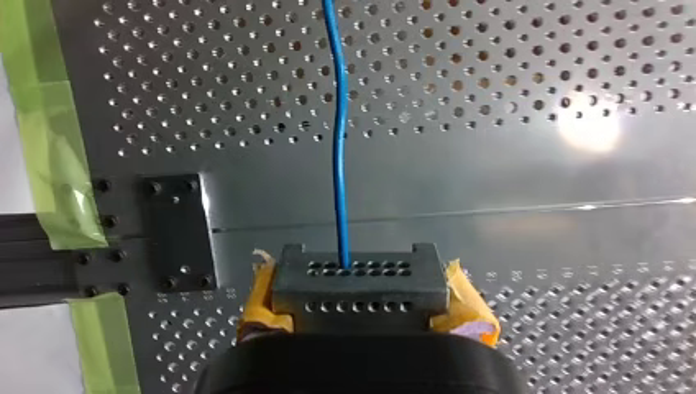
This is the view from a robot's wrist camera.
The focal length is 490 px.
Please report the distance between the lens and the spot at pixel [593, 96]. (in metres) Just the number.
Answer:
0.376
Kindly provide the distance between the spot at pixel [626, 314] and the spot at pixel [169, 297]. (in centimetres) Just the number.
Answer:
38.2
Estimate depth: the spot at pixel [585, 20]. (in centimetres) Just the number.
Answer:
36.3
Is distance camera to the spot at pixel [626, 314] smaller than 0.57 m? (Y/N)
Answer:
Y
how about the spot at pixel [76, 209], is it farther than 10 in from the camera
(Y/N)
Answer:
Y
